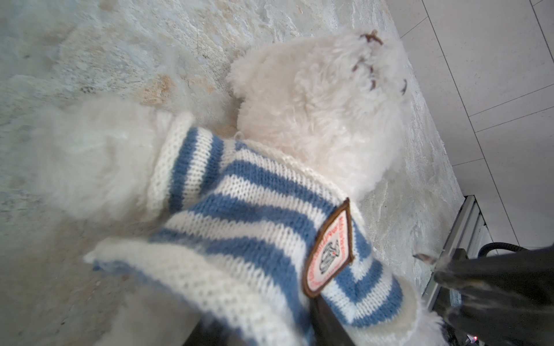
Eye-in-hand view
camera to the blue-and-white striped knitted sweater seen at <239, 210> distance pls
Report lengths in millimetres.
74 millimetres.

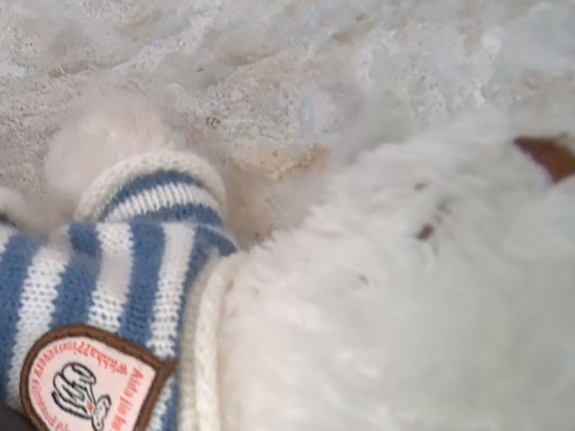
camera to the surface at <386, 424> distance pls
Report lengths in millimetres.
113 millimetres.

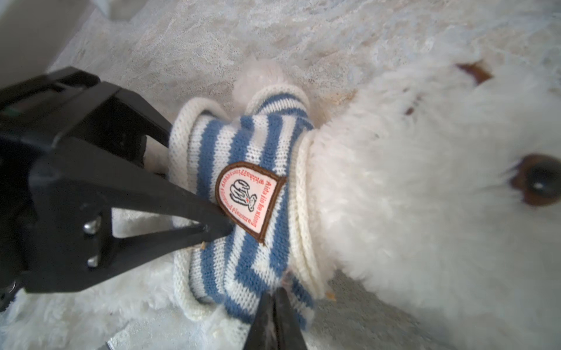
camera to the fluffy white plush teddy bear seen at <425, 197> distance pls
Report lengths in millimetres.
66 millimetres.

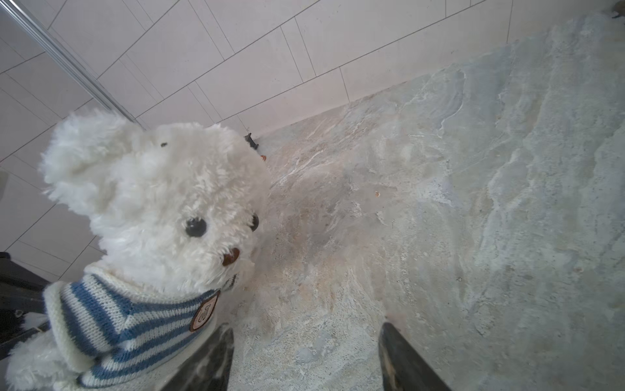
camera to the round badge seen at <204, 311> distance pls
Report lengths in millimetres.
190 millimetres.

